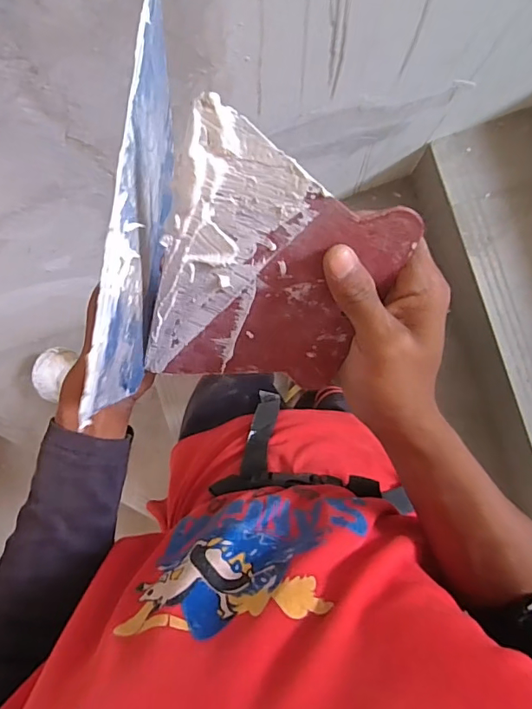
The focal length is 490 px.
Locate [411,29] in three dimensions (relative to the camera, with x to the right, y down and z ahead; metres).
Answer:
(0.168, -0.373, 0.563)

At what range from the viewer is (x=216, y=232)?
248 millimetres

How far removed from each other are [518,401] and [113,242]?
935 millimetres

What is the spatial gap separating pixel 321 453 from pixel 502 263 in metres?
0.70

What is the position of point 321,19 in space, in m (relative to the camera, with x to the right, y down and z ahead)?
(0.056, -0.337, 0.494)

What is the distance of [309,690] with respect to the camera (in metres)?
0.20

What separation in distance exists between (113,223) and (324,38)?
0.45 metres

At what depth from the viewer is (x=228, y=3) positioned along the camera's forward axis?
17.06 inches

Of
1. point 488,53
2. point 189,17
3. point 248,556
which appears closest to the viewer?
point 248,556

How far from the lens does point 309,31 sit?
50.7 cm

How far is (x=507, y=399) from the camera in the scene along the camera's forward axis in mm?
971

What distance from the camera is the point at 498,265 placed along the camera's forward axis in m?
0.95

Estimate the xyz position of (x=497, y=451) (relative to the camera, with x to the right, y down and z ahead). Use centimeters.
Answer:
(50.2, 20.9, 106.0)

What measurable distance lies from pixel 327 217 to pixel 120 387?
0.453 feet

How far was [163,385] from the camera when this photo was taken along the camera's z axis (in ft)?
4.95

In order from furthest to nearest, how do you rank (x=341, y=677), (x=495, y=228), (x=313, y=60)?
1. (x=495, y=228)
2. (x=313, y=60)
3. (x=341, y=677)

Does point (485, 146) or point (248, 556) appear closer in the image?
point (248, 556)

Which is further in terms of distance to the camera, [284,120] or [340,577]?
[284,120]

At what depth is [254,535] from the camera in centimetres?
31.2

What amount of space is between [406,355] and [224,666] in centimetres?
16.4

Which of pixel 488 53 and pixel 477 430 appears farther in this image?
pixel 477 430

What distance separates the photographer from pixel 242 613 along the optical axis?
0.24 meters

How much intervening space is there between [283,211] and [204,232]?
4.2 centimetres
